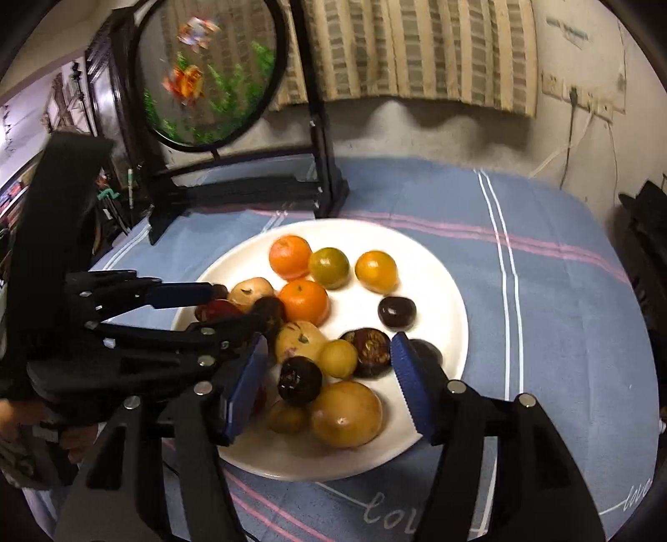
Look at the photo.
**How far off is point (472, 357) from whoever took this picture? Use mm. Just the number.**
171

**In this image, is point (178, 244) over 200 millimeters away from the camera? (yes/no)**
Yes.

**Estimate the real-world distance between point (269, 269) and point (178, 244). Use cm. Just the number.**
20.6

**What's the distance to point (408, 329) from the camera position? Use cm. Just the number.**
20.1

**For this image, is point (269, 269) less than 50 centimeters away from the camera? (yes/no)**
Yes.

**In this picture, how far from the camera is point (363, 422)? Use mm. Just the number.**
131

